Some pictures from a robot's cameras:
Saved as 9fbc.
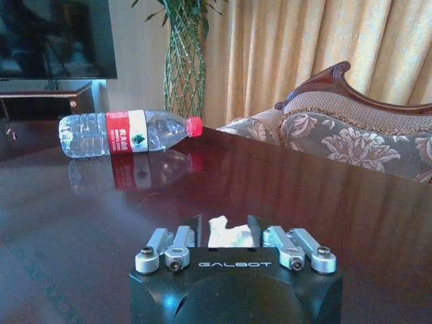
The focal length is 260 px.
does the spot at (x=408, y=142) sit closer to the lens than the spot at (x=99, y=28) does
Yes
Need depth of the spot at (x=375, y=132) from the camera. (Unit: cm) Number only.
119.9
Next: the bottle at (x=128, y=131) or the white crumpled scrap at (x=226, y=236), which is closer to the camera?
white crumpled scrap
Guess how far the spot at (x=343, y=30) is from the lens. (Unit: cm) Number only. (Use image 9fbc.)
177.8
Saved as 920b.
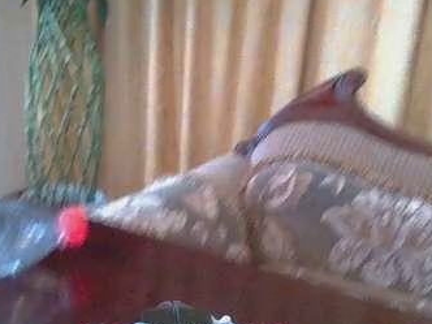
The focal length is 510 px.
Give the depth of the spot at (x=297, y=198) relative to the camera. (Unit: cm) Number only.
136.0
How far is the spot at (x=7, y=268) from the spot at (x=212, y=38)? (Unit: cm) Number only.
201.1
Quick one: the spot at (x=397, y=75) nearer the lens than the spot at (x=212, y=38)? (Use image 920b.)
Yes
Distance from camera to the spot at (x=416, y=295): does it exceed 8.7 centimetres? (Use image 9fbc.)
Yes
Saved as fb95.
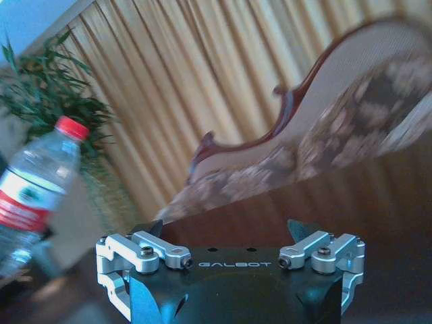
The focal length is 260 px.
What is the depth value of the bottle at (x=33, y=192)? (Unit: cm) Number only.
30.9
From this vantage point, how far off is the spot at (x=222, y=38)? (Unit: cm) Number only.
214.8
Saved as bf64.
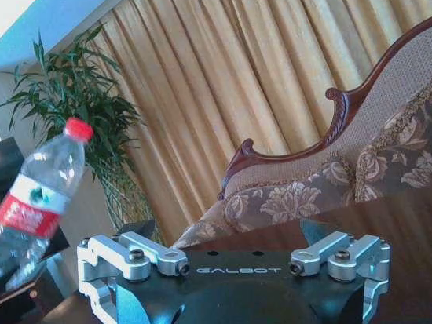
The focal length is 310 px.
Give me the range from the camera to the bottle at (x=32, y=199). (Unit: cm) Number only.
34.4
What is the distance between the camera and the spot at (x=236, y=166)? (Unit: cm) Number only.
194.4
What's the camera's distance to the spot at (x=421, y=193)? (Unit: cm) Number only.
48.5
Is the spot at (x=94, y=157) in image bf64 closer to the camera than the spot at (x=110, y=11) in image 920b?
Yes
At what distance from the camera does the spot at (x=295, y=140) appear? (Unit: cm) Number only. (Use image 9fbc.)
131.5
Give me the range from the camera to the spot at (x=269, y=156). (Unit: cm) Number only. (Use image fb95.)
159.5
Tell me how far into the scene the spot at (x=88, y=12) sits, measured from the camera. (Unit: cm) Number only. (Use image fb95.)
238.4
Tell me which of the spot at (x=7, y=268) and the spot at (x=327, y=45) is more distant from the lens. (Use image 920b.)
spot at (x=327, y=45)
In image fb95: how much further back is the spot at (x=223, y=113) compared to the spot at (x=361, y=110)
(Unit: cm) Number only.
103.2
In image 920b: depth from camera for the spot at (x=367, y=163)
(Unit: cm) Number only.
146.1
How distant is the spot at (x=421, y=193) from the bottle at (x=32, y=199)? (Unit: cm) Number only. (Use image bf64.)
55.0
